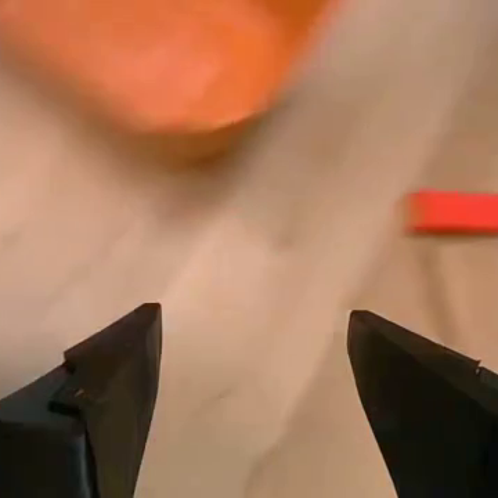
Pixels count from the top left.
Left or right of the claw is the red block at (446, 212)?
right
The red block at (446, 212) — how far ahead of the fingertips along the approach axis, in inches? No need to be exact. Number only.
7
